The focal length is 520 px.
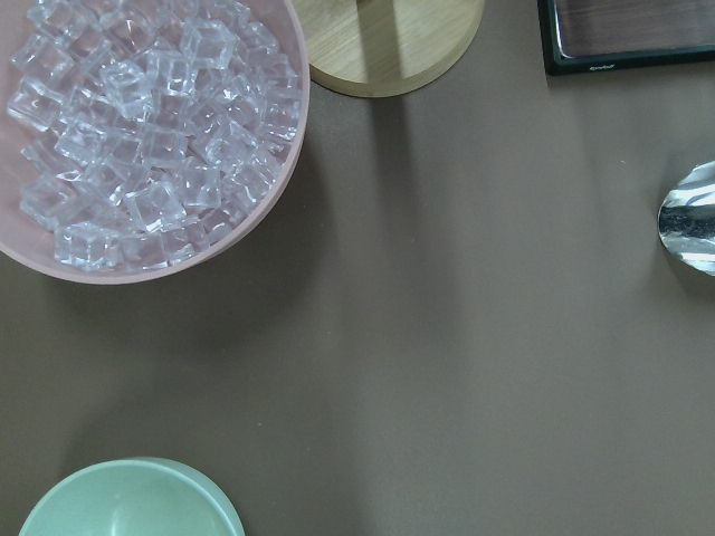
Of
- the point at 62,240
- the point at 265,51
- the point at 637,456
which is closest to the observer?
the point at 62,240

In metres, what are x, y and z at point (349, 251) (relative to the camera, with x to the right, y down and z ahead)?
(-0.007, -0.010, 0.353)

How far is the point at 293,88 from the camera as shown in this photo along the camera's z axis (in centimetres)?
28.9

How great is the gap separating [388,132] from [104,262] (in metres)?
0.198

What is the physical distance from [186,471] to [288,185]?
0.647 feet

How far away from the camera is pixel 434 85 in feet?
1.176

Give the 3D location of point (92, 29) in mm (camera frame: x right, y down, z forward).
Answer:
(-162, -144, 313)

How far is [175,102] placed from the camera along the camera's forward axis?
1.023 ft

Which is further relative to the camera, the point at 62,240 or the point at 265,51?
the point at 265,51

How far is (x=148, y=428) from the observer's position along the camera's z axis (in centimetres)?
35.1

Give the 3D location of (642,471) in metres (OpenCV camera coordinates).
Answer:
(0.185, 0.134, 0.336)

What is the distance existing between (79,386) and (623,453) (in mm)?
367

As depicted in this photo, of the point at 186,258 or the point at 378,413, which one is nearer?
the point at 186,258

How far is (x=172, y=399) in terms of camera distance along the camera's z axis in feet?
1.152

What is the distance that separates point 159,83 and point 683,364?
377 mm

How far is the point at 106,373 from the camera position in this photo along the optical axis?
0.354m

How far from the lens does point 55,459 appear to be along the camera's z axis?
1.156ft

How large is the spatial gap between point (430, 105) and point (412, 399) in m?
0.201

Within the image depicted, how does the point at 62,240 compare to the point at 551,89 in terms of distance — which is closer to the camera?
the point at 62,240

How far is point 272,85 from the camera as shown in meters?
0.297

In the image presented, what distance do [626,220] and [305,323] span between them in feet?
0.744

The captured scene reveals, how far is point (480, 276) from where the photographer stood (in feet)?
1.143

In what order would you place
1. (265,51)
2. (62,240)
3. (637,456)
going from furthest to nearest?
1. (637,456)
2. (265,51)
3. (62,240)
